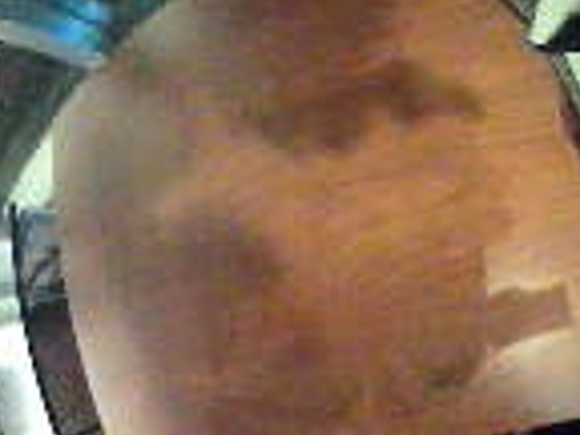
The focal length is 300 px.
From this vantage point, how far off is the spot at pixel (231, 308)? It's 0.277 m away.
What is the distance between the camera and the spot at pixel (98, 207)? I'd say 0.403 m.
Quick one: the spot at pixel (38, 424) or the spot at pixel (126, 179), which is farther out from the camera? Looks like the spot at pixel (38, 424).
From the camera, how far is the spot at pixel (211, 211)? Roughly 0.306 m from the viewpoint.
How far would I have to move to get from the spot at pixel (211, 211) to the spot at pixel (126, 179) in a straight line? The distance is about 0.158 m.
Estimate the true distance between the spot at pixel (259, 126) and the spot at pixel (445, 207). My estimate is 0.181 m.
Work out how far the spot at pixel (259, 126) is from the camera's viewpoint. Close to 0.299 m.
